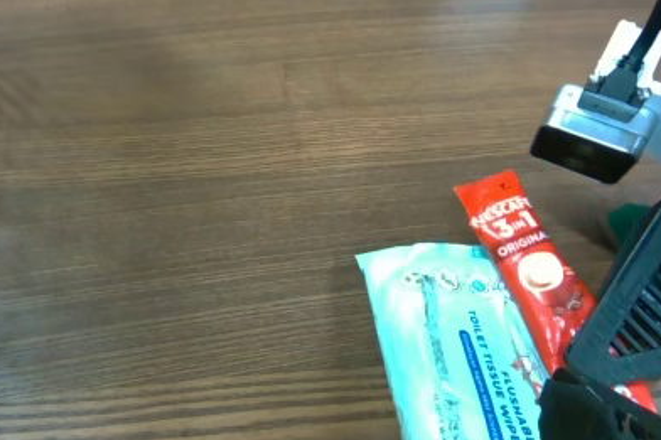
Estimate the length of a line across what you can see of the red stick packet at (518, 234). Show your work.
Physical size ≈ 7.9 cm
Opposite edges: (488, 177), (572, 337)
Size in the image = √((572 − 488)² + (337 − 177)²) = 181 px
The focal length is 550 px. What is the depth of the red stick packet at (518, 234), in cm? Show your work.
Depth = focal length × physical size / size in the image = 550 × 7.9 / 181 = 24.0 cm
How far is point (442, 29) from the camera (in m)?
0.414
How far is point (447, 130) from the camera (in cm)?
34.3
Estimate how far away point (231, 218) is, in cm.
29.3
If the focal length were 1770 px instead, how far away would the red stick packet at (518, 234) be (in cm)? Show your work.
Depth = focal length × physical size / size in the image = 1770 × 7.9 / 181 = 77.3 cm
